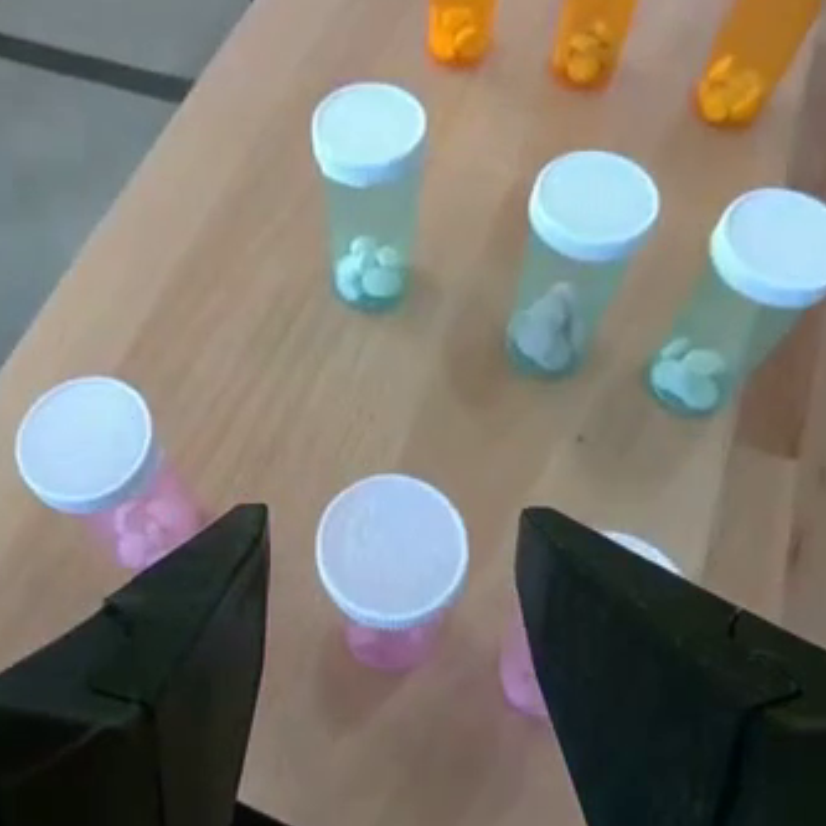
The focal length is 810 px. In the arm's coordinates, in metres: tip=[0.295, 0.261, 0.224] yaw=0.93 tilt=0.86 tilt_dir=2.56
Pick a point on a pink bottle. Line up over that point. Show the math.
Pink bottle: pixel (390, 561)
Where the gripper would land: (408, 603)
Offset right in the picture ≈ -0.003 m
Offset up in the picture ≈ 0.007 m
Picture right, in the arm's axes = (cos(yaw), sin(yaw)) = (cos(0.93), sin(0.93)) = (0.598, 0.802)
Picture up, in the arm's axes = (-sin(yaw), cos(yaw)) = (-0.802, 0.598)
Move = offset right × picture right + offset up × picture up = -0.003 × (0.598, 0.802) + 0.007 × (-0.802, 0.598) = (-0.007, 0.002) m
Goal = tip + move = (0.295, 0.261) + (-0.007, 0.002) = (0.288, 0.263) m
Length of the move = √((-0.007)² + 0.002²) = 0.007 m
Lined up before moving (within 0.02 m)? 0.007 < 0.02, so yes
